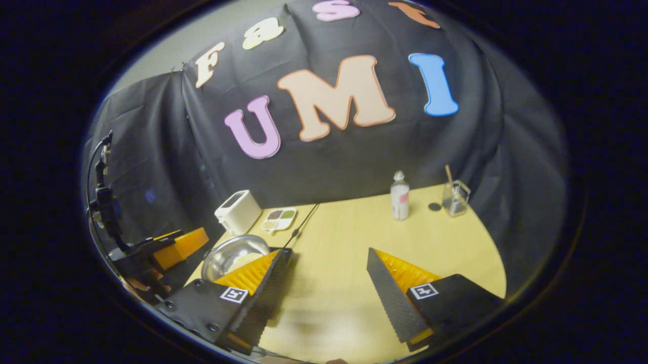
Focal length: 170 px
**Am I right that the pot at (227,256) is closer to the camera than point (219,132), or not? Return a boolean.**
True

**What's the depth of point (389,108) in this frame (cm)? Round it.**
48

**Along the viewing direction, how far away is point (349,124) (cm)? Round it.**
54

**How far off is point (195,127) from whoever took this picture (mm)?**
522

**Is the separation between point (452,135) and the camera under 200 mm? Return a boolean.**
False

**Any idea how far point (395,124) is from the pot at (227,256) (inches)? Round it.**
32

